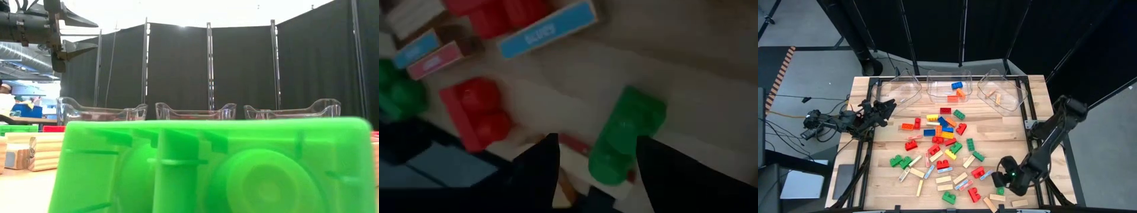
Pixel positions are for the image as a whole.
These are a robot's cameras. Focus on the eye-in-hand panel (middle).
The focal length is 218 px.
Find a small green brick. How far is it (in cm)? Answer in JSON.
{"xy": [627, 133], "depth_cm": 13.1}
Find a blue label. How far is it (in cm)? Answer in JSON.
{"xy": [548, 28], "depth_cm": 13.1}
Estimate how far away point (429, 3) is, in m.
0.172
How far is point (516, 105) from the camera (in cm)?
20.1
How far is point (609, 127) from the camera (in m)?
0.138
